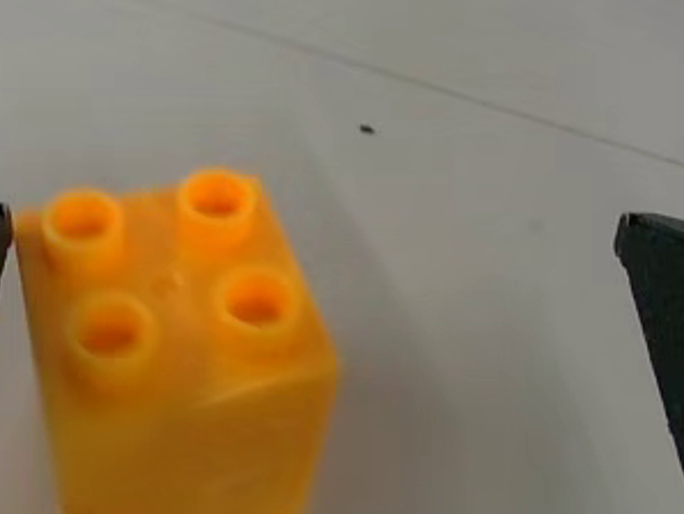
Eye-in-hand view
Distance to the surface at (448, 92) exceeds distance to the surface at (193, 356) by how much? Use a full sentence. The surface at (448, 92) is more remote from the camera than the surface at (193, 356) by 96mm.
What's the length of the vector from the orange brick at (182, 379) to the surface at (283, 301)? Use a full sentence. Going straight from the orange brick at (182, 379) to the surface at (283, 301) covers 15mm.
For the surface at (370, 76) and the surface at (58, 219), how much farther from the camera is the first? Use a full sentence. The surface at (370, 76) is more remote from the camera than the surface at (58, 219) by 90mm.
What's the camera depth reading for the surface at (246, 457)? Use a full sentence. The camera sees the surface at (246, 457) at a depth of 109mm.
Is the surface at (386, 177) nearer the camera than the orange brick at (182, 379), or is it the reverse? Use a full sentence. Depth-wise, of the surface at (386, 177) and the orange brick at (182, 379), the nearer is the orange brick at (182, 379).
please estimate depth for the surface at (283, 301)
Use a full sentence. The scene depth at the surface at (283, 301) is 105mm.
